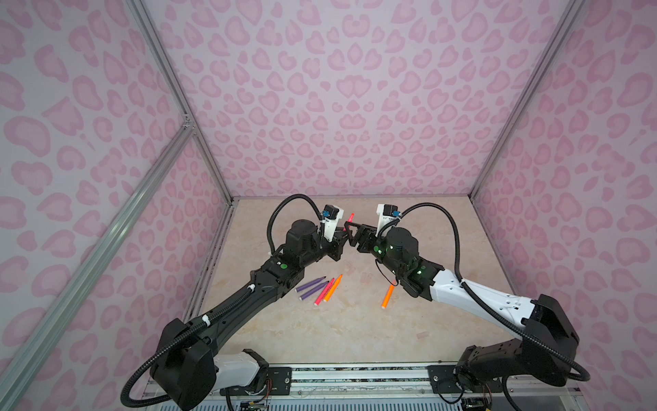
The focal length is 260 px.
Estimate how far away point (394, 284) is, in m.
0.666
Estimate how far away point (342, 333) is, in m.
0.842
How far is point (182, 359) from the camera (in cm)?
44.0
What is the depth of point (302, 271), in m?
0.600
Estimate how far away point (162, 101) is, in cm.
82.0
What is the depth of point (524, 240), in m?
0.961
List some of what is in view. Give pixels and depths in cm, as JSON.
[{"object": "aluminium base rail", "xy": [278, 380], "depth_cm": 74.4}]
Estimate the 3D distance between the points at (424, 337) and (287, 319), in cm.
45.5
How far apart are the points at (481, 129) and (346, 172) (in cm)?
56.5
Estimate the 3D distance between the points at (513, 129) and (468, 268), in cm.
55.1
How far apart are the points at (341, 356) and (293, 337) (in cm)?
16.8
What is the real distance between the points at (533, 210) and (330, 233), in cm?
75.7
